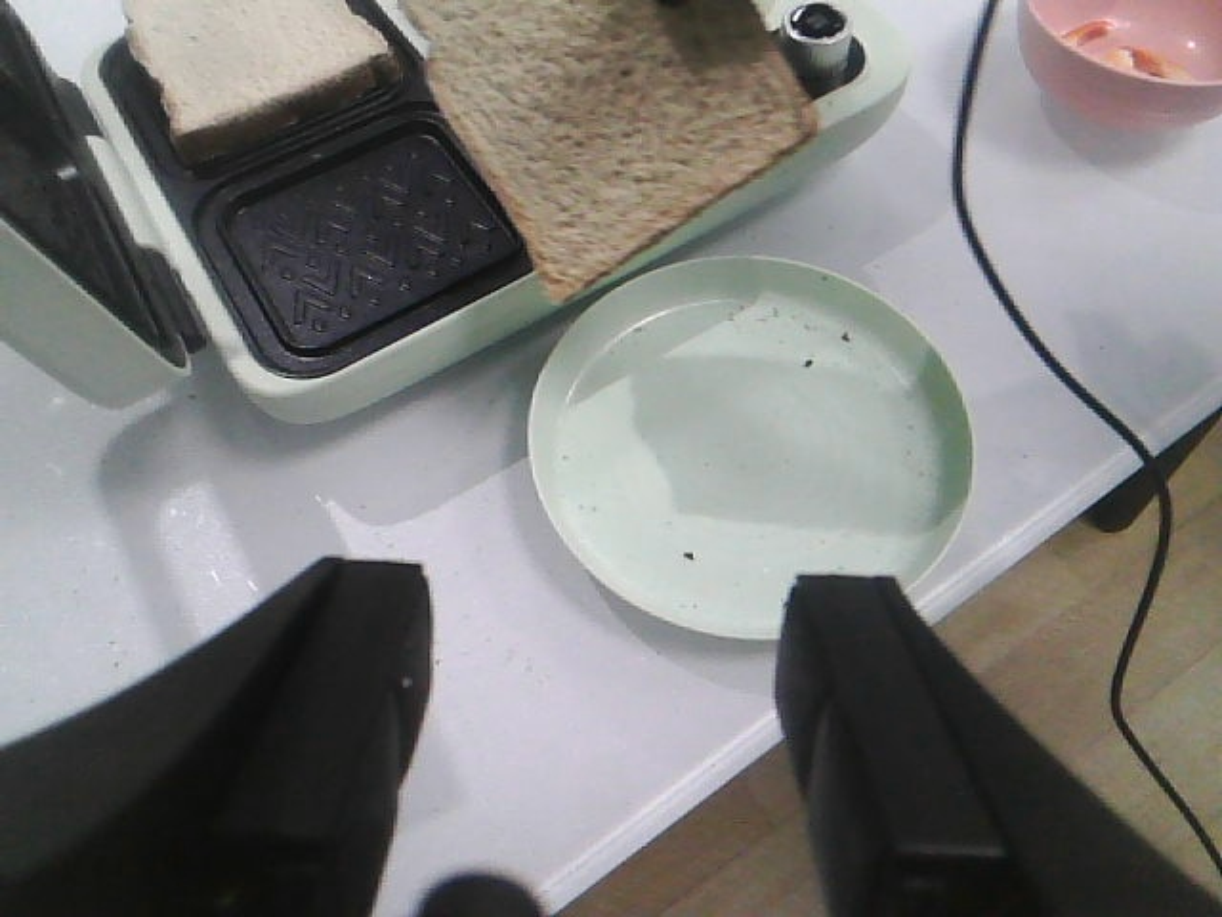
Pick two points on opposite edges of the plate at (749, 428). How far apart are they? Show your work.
Real span ≈ 18.5 cm
Opposite edges: (551, 519), (944, 364)
Span in pixels = √((944 − 551)² + (519 − 364)²) = 422 px
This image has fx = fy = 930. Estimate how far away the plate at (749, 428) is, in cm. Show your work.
Distance from the camera = focal length × real span ÷ span in pixels = 930 × 18.5 ÷ 422 = 40.8 cm
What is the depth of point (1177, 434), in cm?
40.7
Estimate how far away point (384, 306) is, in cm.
38.7
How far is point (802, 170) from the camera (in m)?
0.45
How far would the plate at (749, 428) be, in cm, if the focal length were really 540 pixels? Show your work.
Distance from the camera = focal length × real span ÷ span in pixels = 540 × 18.5 ÷ 422 = 23.7 cm
